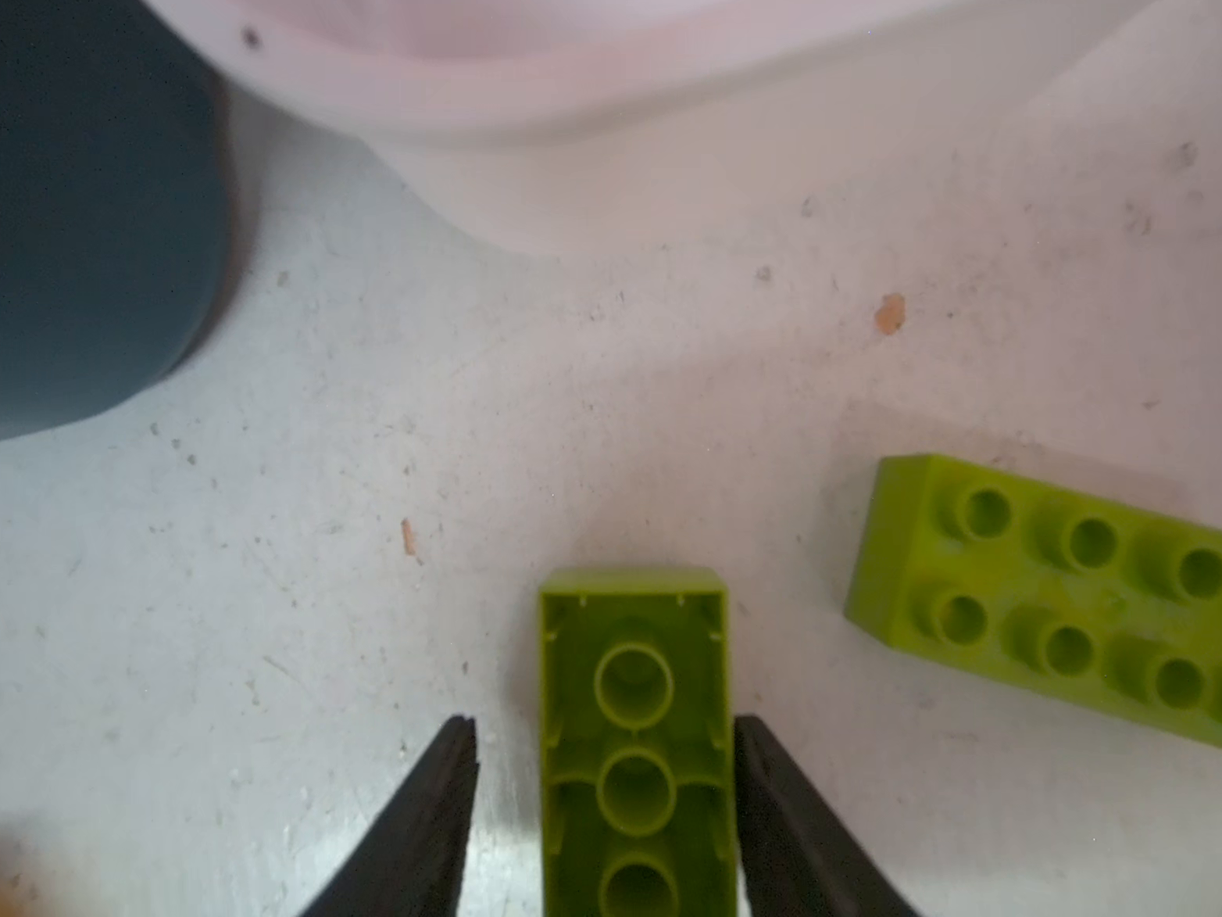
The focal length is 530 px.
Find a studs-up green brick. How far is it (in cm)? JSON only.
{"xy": [1144, 615], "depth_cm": 8.4}
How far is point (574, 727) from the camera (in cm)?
9.0
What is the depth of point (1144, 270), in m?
0.104
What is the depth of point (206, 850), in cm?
11.4
